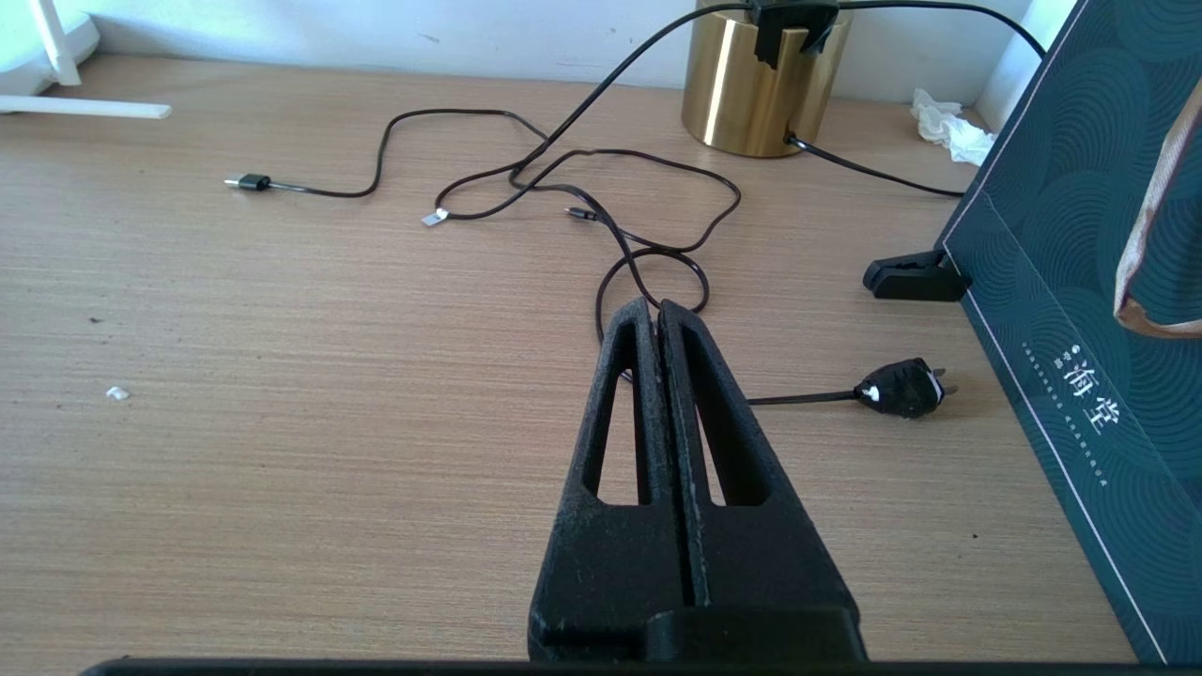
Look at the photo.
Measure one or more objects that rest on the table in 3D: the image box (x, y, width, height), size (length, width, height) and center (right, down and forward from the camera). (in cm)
1. black power plug: [748, 358, 209, 61], [10.1, 2.9, 2.1], [13.5, 3.3, 32.8] cm

